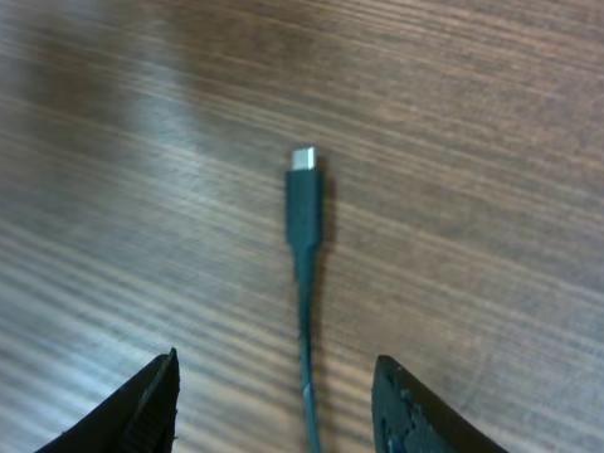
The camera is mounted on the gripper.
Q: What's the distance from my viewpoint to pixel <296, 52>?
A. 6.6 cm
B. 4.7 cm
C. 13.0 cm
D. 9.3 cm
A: C. 13.0 cm
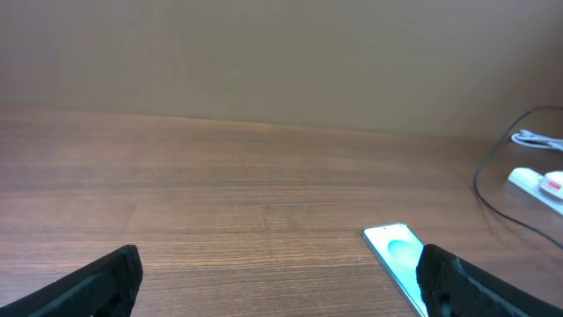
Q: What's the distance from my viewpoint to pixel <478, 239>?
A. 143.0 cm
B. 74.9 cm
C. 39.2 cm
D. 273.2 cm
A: C. 39.2 cm
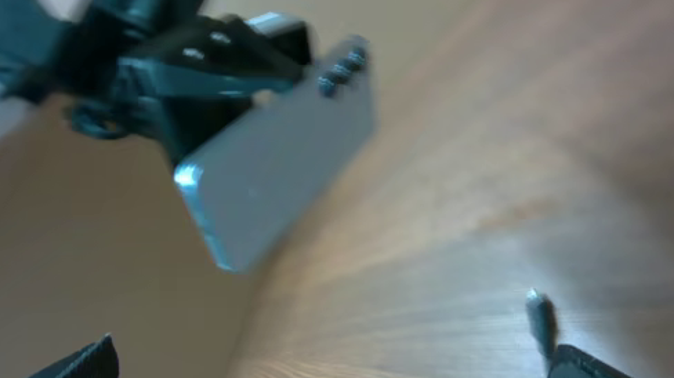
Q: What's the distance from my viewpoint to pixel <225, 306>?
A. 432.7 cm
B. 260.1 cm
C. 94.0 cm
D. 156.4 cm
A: C. 94.0 cm
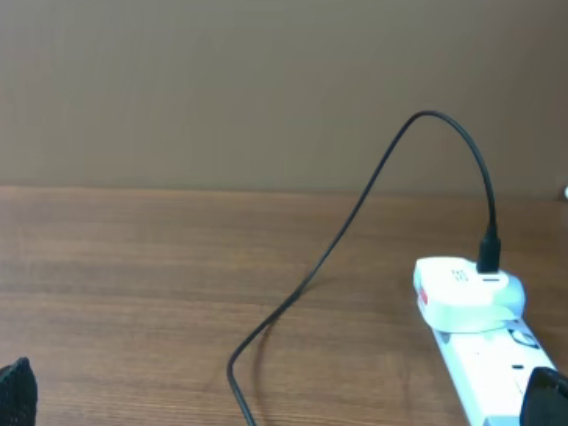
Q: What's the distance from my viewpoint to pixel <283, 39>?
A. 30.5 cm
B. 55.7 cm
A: B. 55.7 cm
